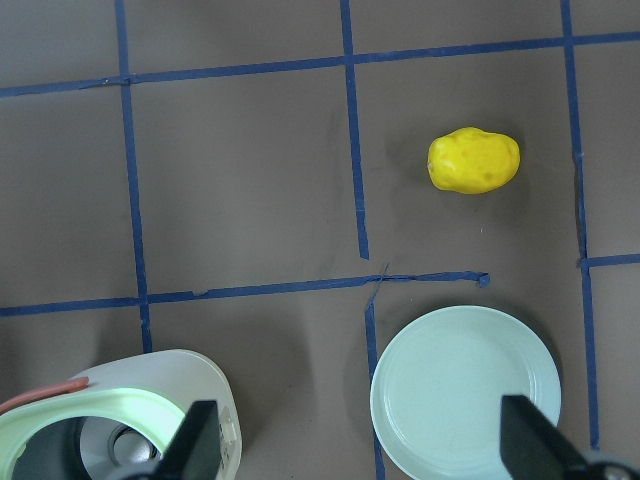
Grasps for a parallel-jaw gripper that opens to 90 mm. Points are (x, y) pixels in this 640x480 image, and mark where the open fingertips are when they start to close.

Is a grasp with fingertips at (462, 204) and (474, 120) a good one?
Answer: Yes

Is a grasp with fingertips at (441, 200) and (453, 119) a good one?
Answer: Yes

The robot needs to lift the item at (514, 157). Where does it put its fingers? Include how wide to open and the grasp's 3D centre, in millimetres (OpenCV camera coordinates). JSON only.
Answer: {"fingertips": [[463, 203], [476, 121]], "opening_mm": 84, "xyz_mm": [150, -79, 472]}

